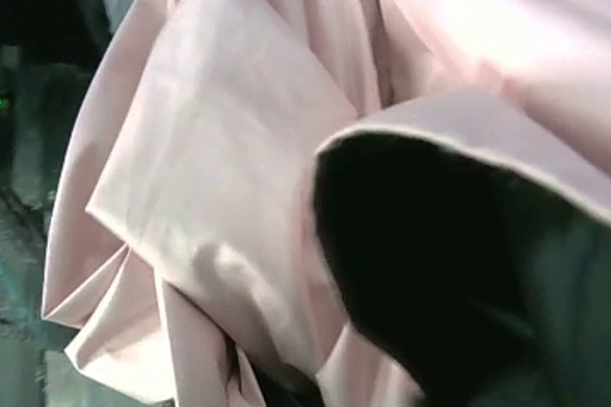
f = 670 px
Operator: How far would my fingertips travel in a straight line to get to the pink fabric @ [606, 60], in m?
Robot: 0.091
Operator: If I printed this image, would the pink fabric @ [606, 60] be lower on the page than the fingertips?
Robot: no
